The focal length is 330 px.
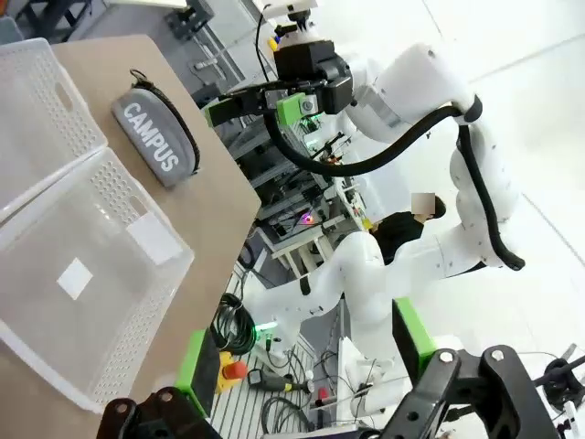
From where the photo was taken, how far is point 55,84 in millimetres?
364

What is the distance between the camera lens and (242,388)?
0.743m

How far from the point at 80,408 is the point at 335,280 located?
62.1 centimetres

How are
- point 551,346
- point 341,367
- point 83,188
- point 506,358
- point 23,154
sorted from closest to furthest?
point 506,358, point 23,154, point 83,188, point 341,367, point 551,346

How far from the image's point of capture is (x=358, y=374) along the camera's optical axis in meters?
1.073

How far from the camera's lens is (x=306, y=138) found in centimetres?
241.7

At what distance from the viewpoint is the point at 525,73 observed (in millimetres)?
3088

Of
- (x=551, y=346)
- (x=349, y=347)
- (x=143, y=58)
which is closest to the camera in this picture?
(x=143, y=58)

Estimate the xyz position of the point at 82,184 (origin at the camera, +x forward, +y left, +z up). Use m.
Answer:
(0.426, 0.314, 0.060)

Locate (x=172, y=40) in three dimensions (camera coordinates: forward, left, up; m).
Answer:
(2.698, 1.156, 1.759)

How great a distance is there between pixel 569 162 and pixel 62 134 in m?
4.364

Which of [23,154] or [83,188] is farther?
[83,188]

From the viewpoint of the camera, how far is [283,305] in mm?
825

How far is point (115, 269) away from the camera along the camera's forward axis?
0.430m

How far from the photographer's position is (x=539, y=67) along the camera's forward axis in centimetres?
299.4

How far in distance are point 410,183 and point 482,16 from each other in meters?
2.293

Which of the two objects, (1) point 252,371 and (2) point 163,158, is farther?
(1) point 252,371

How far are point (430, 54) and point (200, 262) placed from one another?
0.524m

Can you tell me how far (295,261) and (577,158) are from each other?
3482 mm

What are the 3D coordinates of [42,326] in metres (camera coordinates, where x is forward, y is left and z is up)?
(0.291, 0.287, -0.117)

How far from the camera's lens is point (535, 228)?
2.655 meters

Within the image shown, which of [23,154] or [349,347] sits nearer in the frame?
[23,154]

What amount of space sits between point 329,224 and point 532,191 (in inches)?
94.75
